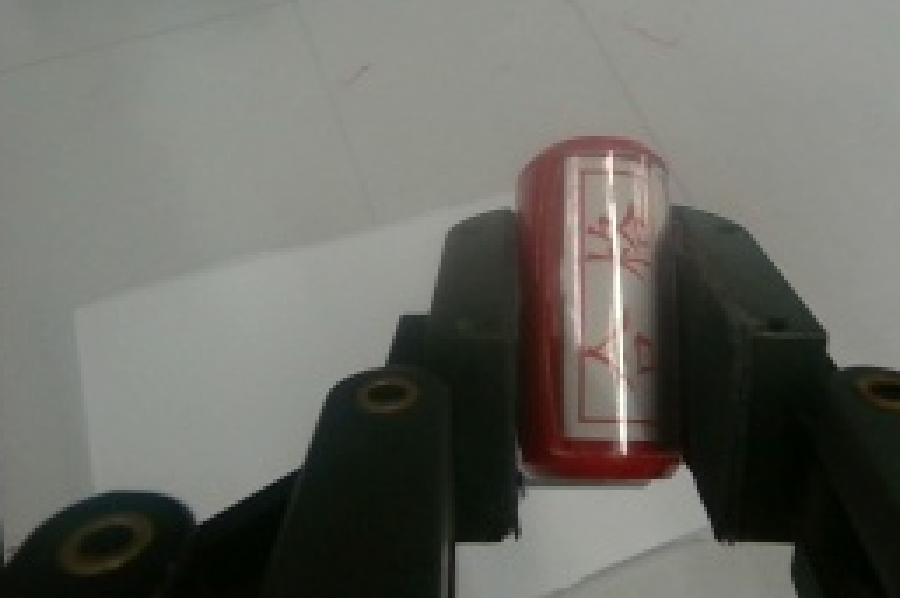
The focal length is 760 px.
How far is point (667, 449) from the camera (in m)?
0.088
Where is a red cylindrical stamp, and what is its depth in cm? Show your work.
Position in the image: (593, 183)
Opposite edges: (598, 138), (598, 477)
Apparent size = 477 - 138 = 339 px
Physical size ≈ 4.2 cm
Depth = focal length * physical size / apparent size = 760 * 4.2 / 339 = 9.4 cm
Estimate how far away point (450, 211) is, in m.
0.227
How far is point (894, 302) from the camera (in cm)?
22.0
